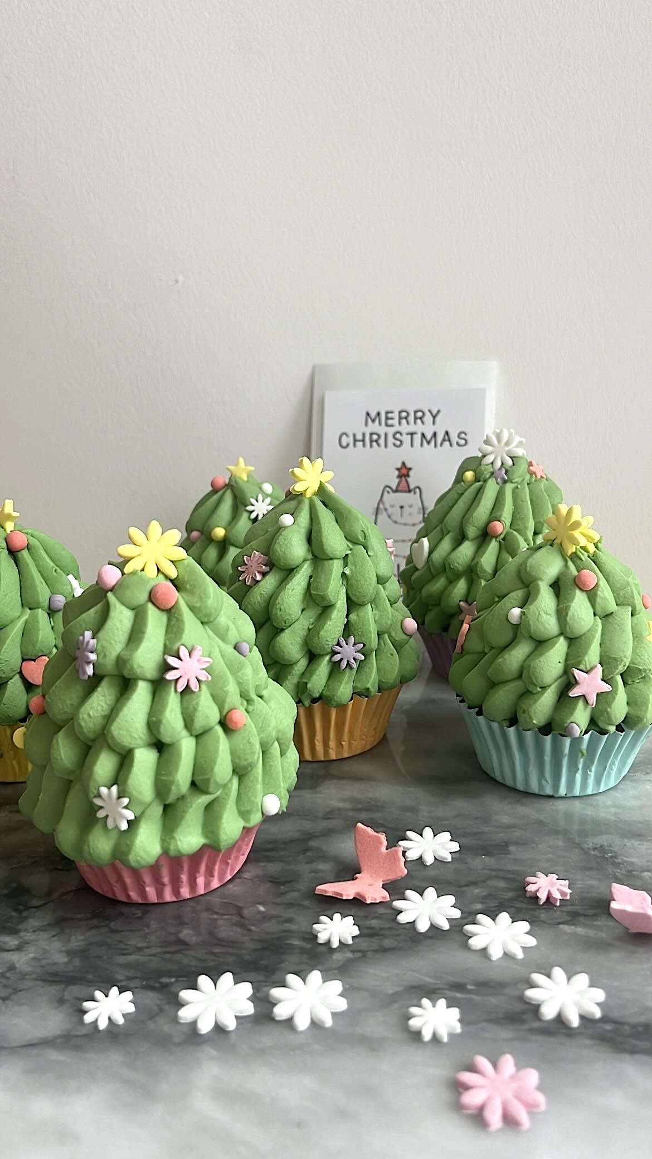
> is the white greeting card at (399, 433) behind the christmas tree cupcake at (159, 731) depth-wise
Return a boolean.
True
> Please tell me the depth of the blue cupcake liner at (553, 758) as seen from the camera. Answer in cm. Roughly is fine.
52 centimetres
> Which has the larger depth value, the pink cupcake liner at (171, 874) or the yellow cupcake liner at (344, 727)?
The yellow cupcake liner
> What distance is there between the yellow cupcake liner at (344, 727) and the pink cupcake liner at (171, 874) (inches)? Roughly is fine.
5 inches
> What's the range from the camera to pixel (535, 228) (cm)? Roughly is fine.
65 centimetres
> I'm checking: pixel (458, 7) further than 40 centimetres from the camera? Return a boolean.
True
